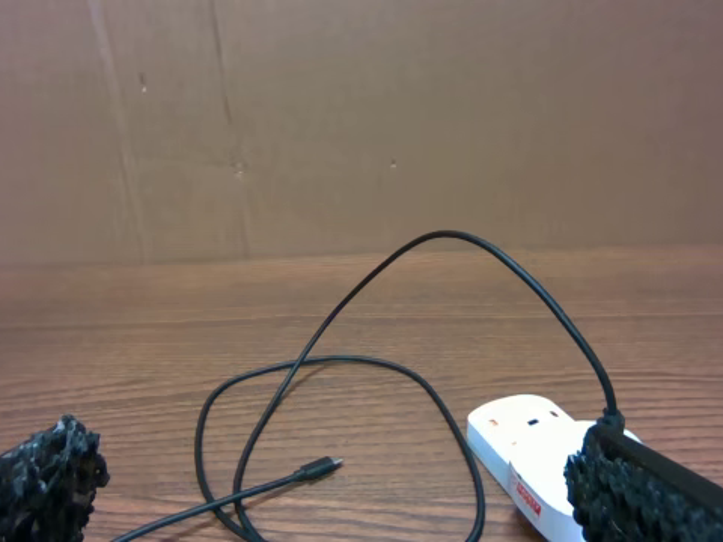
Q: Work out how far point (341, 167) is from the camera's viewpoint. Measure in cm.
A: I'd say 60.0cm.
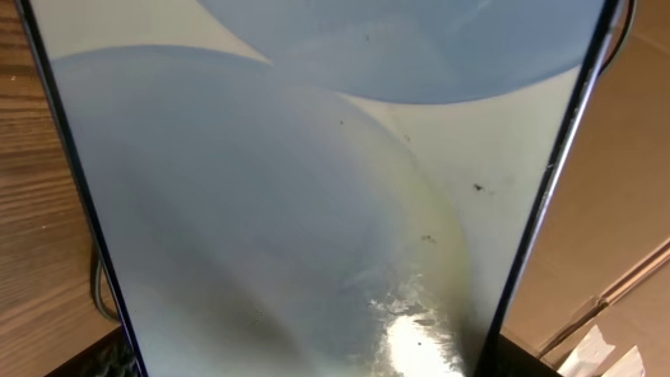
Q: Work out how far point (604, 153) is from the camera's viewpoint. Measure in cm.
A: I'd say 73.7cm.
